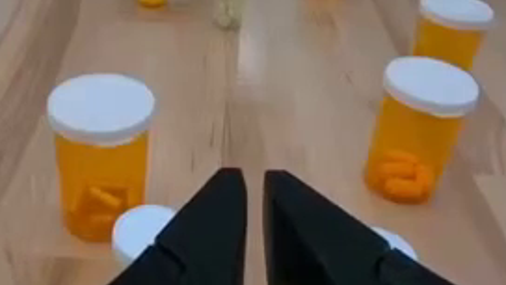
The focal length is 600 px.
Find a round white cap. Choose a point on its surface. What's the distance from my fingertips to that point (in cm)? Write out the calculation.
Where the fingertips would meet: at (264, 205), depth ≈ 11.0 cm
Round white cap: at (454, 10), depth ≈ 36.9 cm
Ahead = object depth - fingertip depth = 36.9 - 11.0 = 25.9 cm
Right of the fingertips ≈ 14.1 cm
Down from the fingertips ≈ -7.4 cm
Straight-line distance = √(ahead² + right² + down²) = √(25.9² + 14.1² + (-7.4)²) = 30.4 cm
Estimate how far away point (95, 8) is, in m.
0.507
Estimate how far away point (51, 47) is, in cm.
44.4
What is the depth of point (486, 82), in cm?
45.1
